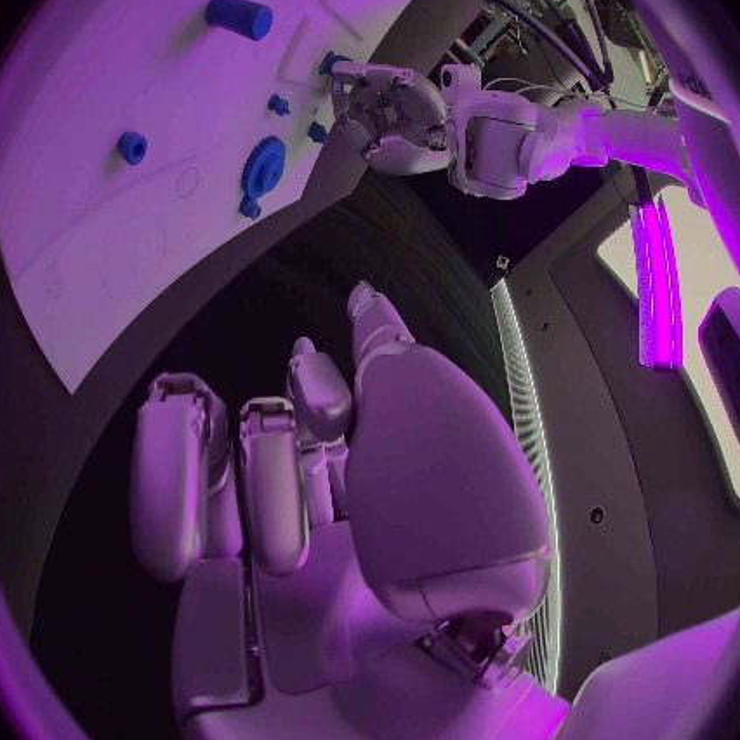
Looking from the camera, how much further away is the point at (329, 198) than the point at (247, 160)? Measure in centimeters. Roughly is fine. 36
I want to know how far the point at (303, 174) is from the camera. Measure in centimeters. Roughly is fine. 32
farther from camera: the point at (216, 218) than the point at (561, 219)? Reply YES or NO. NO
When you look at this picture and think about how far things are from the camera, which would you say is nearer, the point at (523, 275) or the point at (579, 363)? point at (579, 363)
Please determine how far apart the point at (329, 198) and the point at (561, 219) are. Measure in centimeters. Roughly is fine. 326
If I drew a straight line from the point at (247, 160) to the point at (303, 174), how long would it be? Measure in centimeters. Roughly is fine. 16
